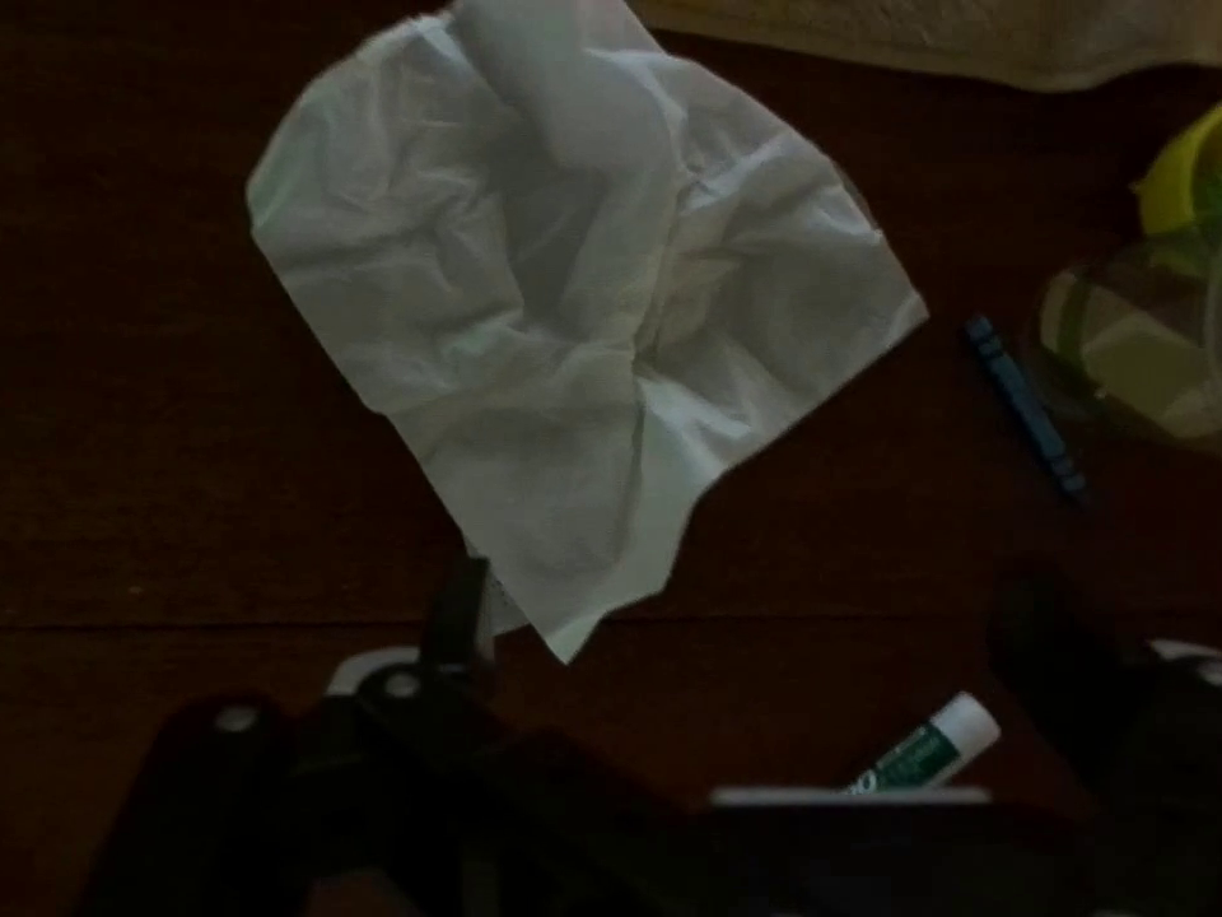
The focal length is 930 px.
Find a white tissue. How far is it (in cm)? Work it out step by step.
Position in the image: (596, 282)
Edge pixels: (383, 413), (775, 118)
Apparent size = √((775 - 383)² + (413 - 118)²) = 491 px
True size ≈ 15.6 cm
Depth = focal length × true size / apparent size = 930 × 15.6 / 491 = 29.5 cm
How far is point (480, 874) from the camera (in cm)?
9.7
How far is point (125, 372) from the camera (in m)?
0.288
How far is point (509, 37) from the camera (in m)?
0.279
